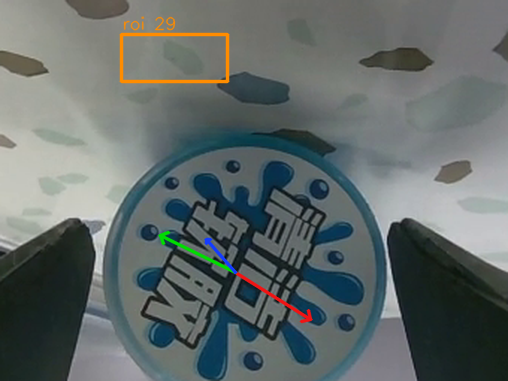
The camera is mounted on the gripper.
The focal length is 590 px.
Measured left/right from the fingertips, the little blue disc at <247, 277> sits 2 millimeters to the right.
